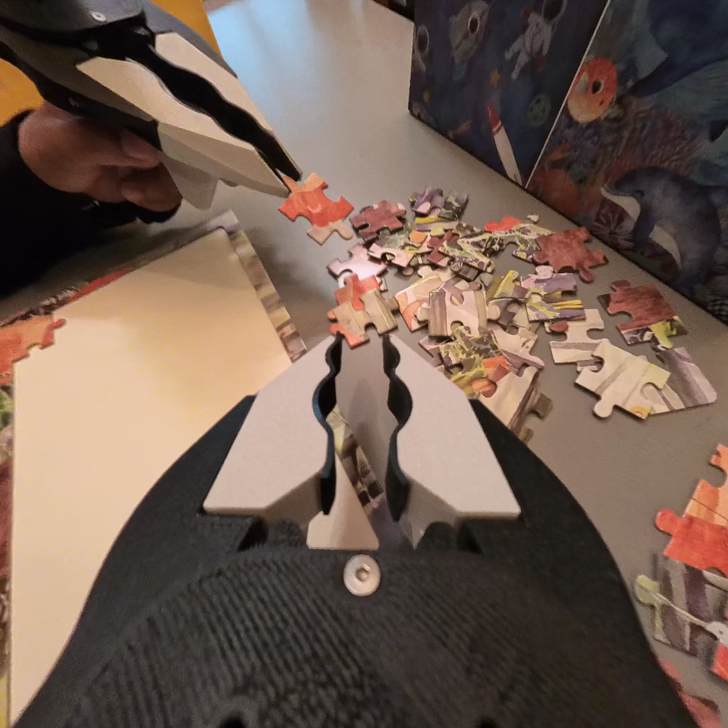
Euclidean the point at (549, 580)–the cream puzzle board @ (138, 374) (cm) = 24.7
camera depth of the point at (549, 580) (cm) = 5.3
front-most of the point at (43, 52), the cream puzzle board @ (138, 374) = point at (43, 52)
